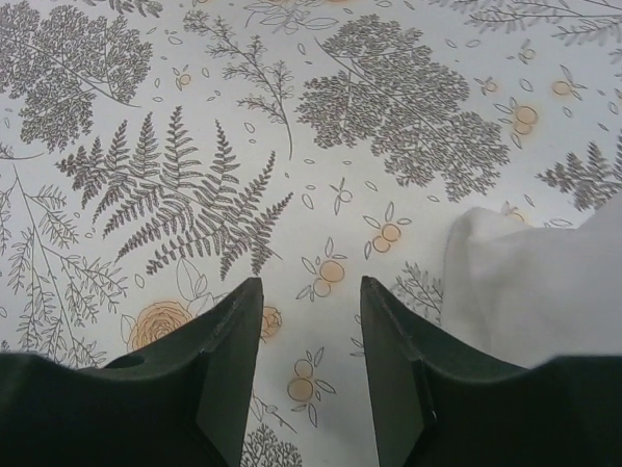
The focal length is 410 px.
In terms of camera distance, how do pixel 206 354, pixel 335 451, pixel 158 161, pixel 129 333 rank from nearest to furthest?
pixel 206 354 < pixel 335 451 < pixel 129 333 < pixel 158 161

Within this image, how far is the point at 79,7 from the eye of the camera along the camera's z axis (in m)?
0.294

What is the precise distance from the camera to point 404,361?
0.252 ft

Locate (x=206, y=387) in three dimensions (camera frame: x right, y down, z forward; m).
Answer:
(-0.019, 0.028, 0.074)

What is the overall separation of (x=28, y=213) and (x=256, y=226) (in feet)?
0.499

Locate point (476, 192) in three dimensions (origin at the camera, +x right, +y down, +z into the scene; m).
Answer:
(0.086, -0.021, 0.210)

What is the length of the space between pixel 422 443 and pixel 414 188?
166mm

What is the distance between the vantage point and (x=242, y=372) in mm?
109

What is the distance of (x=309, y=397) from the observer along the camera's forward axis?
0.201 metres

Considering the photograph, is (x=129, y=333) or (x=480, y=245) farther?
(x=129, y=333)

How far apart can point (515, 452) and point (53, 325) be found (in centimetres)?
26.1

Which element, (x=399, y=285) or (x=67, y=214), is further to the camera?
(x=67, y=214)

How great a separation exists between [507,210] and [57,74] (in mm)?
302

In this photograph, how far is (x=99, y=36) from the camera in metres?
0.283

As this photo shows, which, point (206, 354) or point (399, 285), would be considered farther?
point (399, 285)

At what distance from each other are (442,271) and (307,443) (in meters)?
0.107

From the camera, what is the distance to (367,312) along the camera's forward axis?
0.421 feet

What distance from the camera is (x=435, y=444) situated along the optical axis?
6.2cm

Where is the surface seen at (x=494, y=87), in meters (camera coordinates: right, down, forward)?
(0.101, -0.080, 0.222)

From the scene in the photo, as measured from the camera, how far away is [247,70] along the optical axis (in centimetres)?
25.4

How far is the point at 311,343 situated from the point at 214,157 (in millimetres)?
122

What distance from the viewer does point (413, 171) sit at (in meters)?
0.219

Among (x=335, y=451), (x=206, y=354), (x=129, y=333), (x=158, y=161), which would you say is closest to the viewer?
(x=206, y=354)
